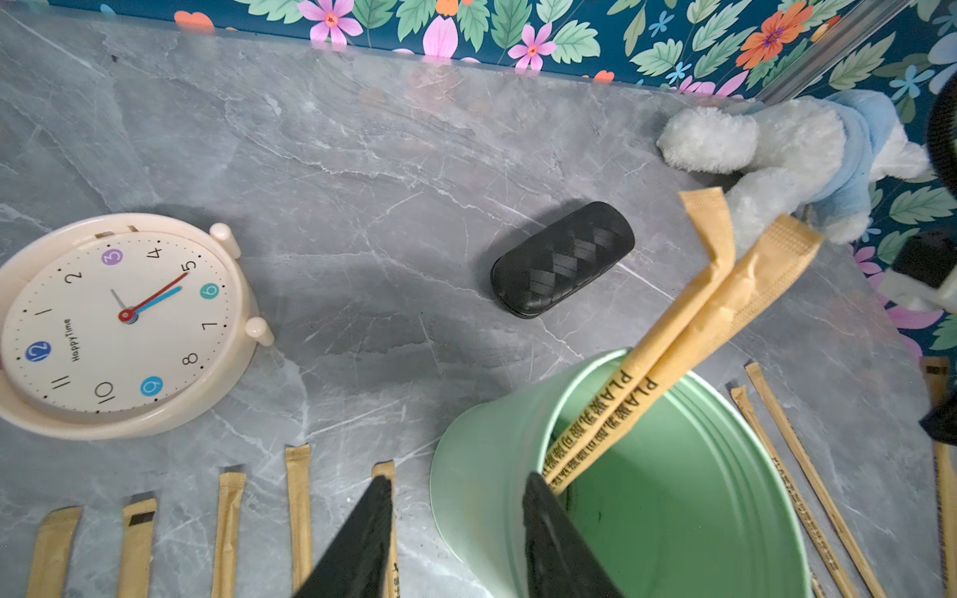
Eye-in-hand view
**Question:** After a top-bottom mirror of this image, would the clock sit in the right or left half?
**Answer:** left

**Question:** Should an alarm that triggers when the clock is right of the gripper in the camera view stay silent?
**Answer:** yes

